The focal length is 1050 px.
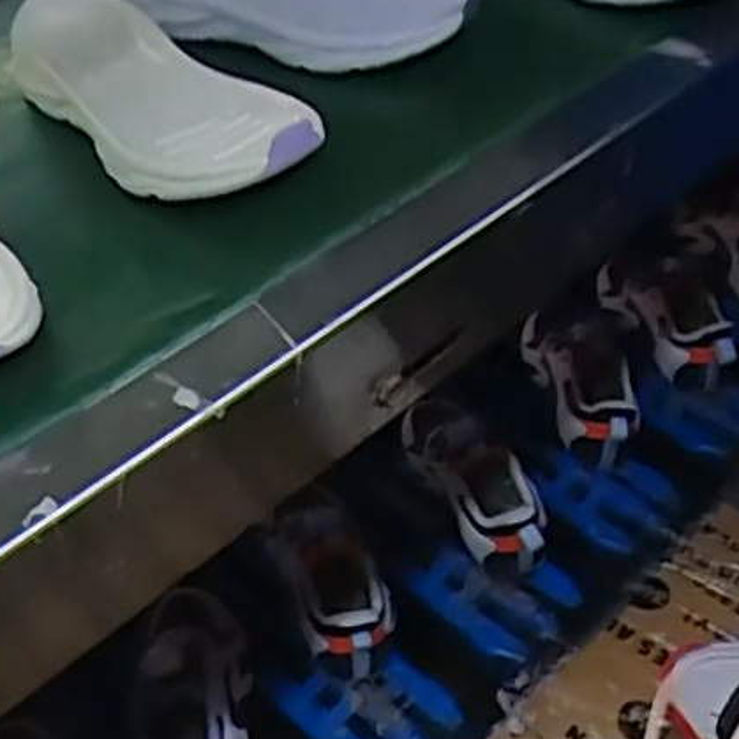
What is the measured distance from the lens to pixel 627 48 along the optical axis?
54.3 centimetres

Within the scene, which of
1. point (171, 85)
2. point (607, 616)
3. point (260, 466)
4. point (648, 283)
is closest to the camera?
point (171, 85)

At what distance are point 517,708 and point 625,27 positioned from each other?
16.59 inches

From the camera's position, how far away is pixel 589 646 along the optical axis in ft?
2.34

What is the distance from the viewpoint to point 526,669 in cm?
71.8

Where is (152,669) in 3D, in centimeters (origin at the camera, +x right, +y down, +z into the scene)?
(-13.8, 19.0, 65.4)

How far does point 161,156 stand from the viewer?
468 millimetres

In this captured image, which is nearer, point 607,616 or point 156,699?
point 156,699

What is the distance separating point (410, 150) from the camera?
0.53 m

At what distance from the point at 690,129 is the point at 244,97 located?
0.27m

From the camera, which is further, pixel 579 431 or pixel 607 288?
pixel 607 288

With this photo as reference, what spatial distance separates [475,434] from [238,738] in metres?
0.27

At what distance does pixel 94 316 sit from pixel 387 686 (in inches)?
16.02

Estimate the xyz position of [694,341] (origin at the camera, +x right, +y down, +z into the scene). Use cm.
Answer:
(25.9, -2.2, 84.2)

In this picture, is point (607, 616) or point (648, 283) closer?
point (607, 616)

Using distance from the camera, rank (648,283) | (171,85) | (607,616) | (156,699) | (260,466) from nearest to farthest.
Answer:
(171,85) → (156,699) → (607,616) → (260,466) → (648,283)

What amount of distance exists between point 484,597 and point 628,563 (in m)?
0.12

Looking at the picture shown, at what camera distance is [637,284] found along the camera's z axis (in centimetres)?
91.2

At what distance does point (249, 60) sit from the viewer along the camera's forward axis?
543mm

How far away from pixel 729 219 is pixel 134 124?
586 millimetres

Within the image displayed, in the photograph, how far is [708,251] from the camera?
0.96 metres

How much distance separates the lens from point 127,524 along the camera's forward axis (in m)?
0.71

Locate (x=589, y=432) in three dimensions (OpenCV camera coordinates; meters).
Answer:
(0.174, 0.050, 0.824)
